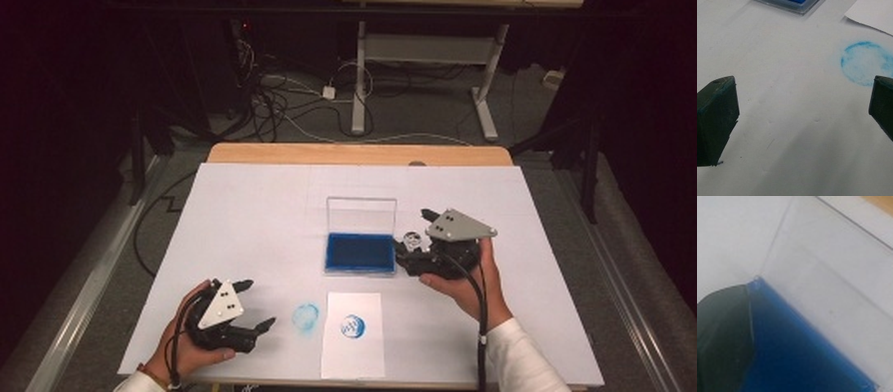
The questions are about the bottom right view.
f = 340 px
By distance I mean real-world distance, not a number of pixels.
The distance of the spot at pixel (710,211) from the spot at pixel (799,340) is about 202 mm.
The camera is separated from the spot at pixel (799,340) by 252 mm.
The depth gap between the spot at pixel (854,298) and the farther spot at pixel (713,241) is 98 mm.
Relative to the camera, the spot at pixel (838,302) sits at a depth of 263 mm.
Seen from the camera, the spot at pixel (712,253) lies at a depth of 334 mm.
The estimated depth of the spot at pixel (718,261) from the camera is 328 mm.
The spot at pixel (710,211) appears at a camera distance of 384 mm.
